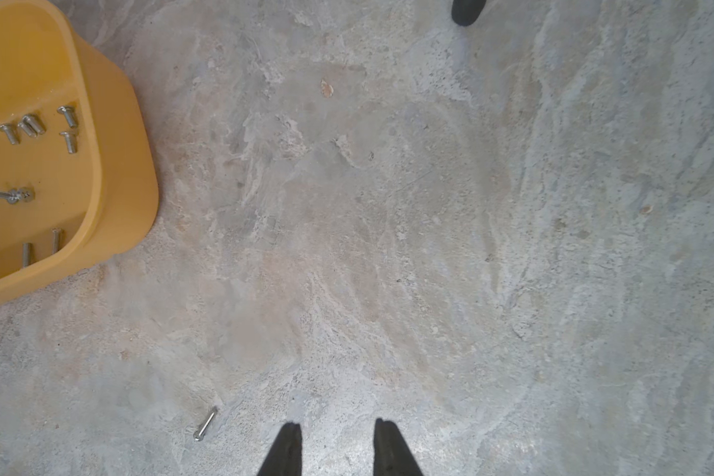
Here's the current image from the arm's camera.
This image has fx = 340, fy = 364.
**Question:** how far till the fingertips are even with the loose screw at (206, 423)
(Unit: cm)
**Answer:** 10.5 cm

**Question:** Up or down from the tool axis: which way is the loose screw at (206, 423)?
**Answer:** down

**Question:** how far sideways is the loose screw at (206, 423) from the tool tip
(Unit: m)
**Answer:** left by 0.097 m

